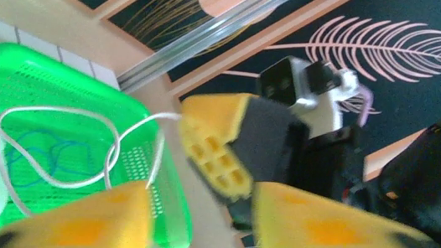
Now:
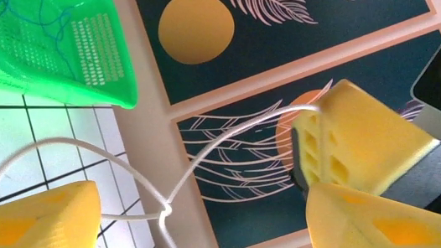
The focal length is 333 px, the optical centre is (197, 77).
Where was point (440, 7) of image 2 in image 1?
out of view
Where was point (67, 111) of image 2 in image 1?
out of view
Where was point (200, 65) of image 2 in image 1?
hidden
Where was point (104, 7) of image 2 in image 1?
[150, 135]
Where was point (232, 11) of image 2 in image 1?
hidden
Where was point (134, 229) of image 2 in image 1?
out of view
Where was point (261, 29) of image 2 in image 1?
hidden
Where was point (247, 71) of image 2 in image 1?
hidden
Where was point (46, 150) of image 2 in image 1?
out of view
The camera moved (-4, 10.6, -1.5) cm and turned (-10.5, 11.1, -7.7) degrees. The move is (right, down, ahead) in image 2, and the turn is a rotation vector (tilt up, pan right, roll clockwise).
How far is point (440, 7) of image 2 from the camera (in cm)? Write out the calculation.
Match in image 1: out of view, so can't triangulate
Estimated depth ≈ 70.8 cm
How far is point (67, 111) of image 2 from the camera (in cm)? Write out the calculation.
Match in image 1: out of view, so can't triangulate
Estimated depth ≈ 52.9 cm
